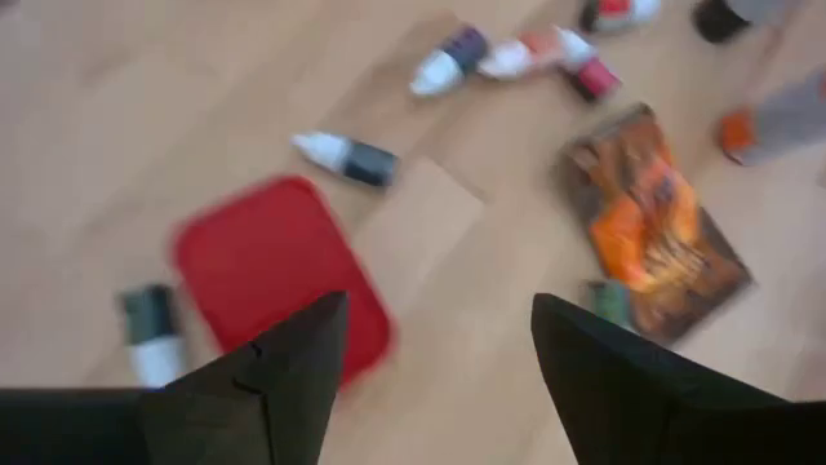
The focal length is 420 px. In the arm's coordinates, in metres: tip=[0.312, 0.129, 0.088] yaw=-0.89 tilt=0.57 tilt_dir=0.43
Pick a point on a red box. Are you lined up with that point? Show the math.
Red box: pixel (279, 274)
Spot straight below the gripper: (398, 311)
Gap right in the image ~ -0.046 m
Gap up in the image ~ 0.010 m
Image right, in the arm's axes = (cos(yaw), sin(yaw)) = (cos(-0.89), sin(-0.89)) = (0.629, -0.777)
Image up, in the arm's axes = (-sin(yaw), cos(yaw)) = (0.777, 0.629)
Move = gap right * image right + gap up * image up = -0.046 * (0.629, -0.777) + 0.010 * (0.777, 0.629) = (-0.021, 0.042) m
Target = tip + move = (0.312, 0.129) + (-0.021, 0.042) = (0.291, 0.171) m
Length of the move = sqrt((-0.021)**2 + 0.042**2) = 0.047 m
Lined up (within 0.02 m)? 0.047 >= 0.02, so no
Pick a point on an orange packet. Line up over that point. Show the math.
Orange packet: pixel (657, 222)
Spot straight below the gripper: (398, 311)
Gap right in the image ~ 0.142 m
Gap up in the image ~ 0.048 m
Image right, in the arm's axes = (cos(yaw), sin(yaw)) = (cos(-0.89), sin(-0.89)) = (0.629, -0.777)
Image up, in the arm's axes = (-sin(yaw), cos(yaw)) = (0.777, 0.629)
Move = gap right * image right + gap up * image up = 0.142 * (0.629, -0.777) + 0.048 * (0.777, 0.629) = (0.127, -0.080) m
Target = tip + move = (0.312, 0.129) + (0.127, -0.080) = (0.439, 0.049) m
Length of the move = sqrt(0.127**2 + (-0.080)**2) = 0.150 m
Lined up before moving (within 0.02 m)? 0.150 >= 0.02, so no
